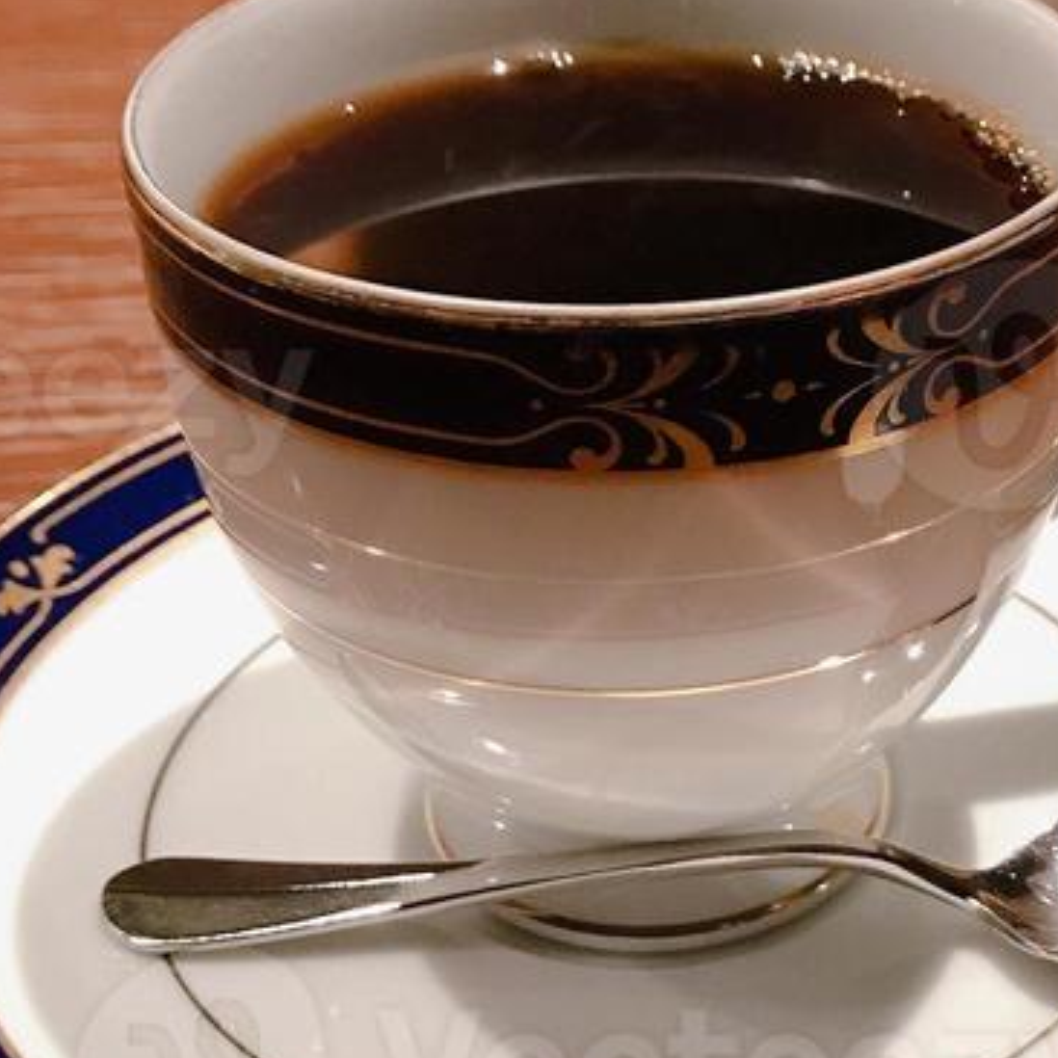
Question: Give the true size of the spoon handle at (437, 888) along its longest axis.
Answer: approximately 0.082 metres

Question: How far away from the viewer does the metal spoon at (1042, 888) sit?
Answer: approximately 0.360 metres

